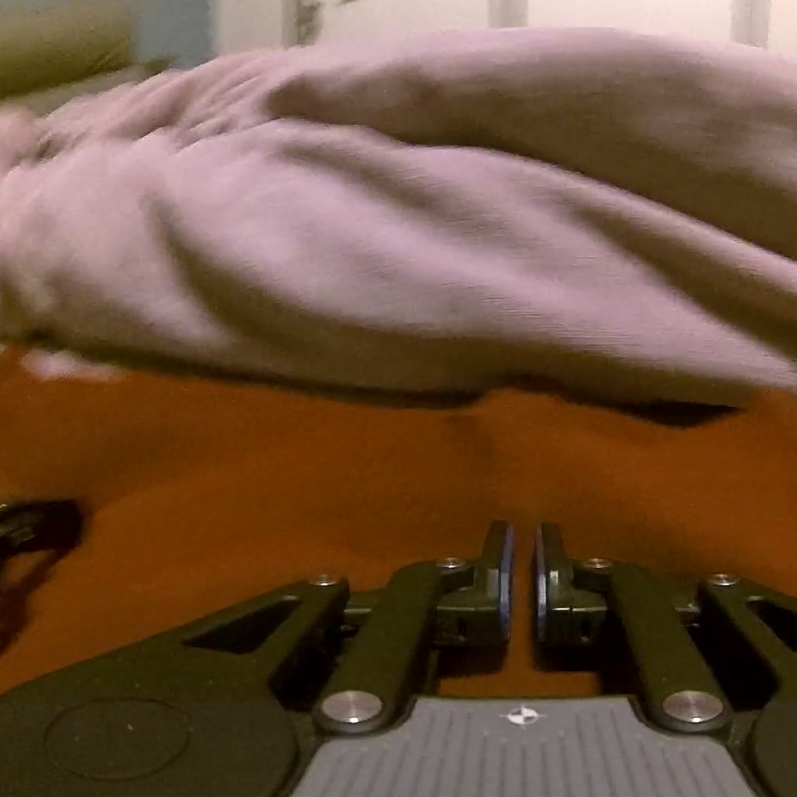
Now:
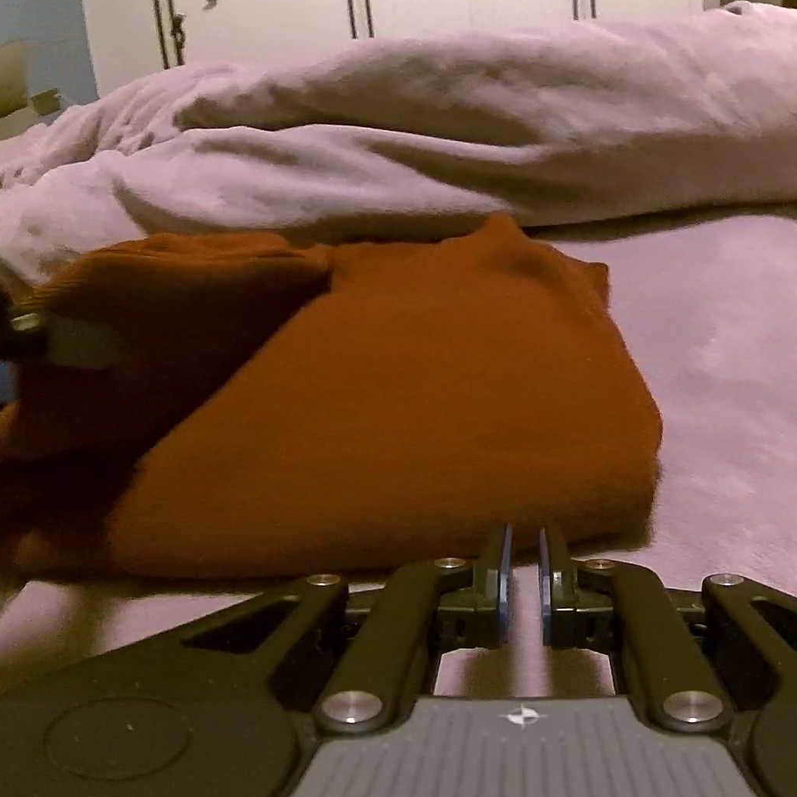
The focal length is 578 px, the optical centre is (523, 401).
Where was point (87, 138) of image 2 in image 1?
[165, 113]
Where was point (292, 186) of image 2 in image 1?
[423, 255]
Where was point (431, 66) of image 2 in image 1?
[701, 92]
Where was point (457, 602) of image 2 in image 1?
on the gripper
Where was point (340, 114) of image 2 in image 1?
[524, 142]
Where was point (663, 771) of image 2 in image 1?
on the gripper
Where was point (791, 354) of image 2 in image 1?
out of view
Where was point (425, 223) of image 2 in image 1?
[660, 383]
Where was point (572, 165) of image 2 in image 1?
out of view
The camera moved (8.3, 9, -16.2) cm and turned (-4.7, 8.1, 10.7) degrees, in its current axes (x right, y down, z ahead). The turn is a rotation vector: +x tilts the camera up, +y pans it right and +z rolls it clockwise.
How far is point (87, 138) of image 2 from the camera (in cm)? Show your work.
Same point in image 1: (165, 113)
Lens distortion: too large to triangulate
Estimated depth ≈ 59.5 cm
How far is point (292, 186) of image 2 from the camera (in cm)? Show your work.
Same point in image 1: (423, 255)
Lens distortion: too large to triangulate
Estimated depth ≈ 37.2 cm
